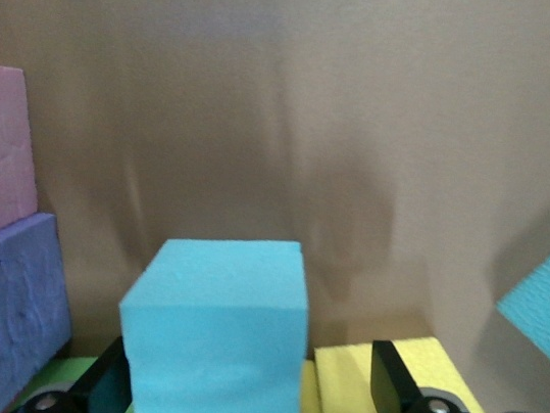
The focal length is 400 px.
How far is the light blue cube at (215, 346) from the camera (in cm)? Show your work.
True span ~ 5.6 cm
Endpoints: (125, 346), (306, 346)
Span in the image = 306 - 125 = 181 px
Distance from the camera = focal length * true span / span in the image = 400 * 5.6 / 181 = 12.4 cm
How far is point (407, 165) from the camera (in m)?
0.167
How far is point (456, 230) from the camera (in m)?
0.175
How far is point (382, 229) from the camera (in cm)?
17.5
